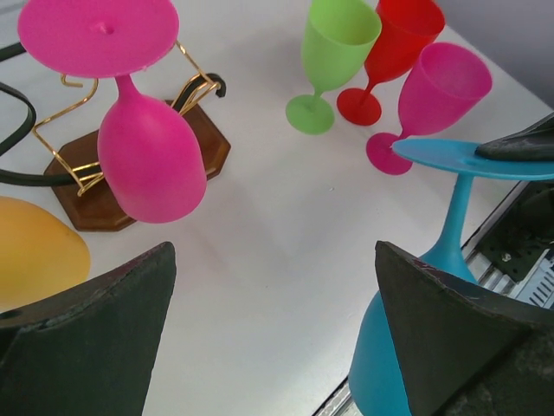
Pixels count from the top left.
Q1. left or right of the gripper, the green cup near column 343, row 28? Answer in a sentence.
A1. To reach the green cup near column 343, row 28, the hand has to go right.

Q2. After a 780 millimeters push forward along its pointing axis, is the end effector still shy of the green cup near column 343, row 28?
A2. no

